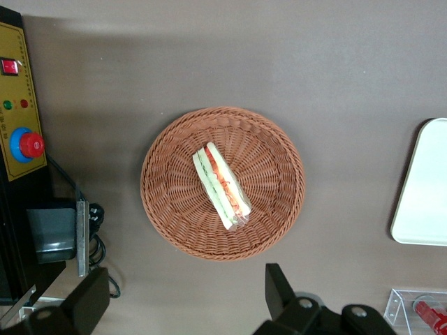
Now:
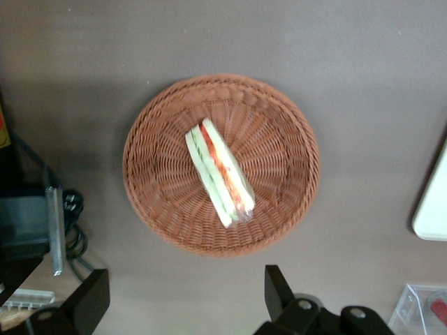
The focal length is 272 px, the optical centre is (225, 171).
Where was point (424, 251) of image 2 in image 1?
[404, 256]
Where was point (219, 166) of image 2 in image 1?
[221, 180]
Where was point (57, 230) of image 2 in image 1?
[84, 237]
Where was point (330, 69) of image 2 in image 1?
[311, 101]
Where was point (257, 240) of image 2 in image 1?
[254, 246]
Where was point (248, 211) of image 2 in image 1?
[245, 216]
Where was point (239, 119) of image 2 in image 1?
[237, 142]
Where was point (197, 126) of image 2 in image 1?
[202, 148]
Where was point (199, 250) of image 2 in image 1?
[204, 255]
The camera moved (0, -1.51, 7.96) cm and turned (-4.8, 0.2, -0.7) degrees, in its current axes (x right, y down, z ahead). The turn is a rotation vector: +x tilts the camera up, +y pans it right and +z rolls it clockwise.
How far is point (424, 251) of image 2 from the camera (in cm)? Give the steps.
Match in image 1: (404, 256)
Lens distortion: small
Without the rotation = (404, 256) rotated by (4.8, -0.2, 0.7) degrees = (398, 234)
Shift in x = 398 - 424 = -26 px
Pixels from centre = 398 - 225 = 173 px
Depth = (focal length * move right - pixels from centre * move ahead) / shift = (272 * 0 - 173 * 7.96) / (-26) = (0 - 1377.08) / (-26) = -1377.08 / (-26) = 53.0 cm
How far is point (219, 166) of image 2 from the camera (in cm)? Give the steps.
Match in image 1: (221, 180)
Lens distortion: small
Without the rotation = (221, 180) rotated by (4.8, -0.2, 0.7) degrees = (220, 157)
Shift in y = 157 - 166 = -9 px, too small to triangulate
Depth ~ 36.3 cm
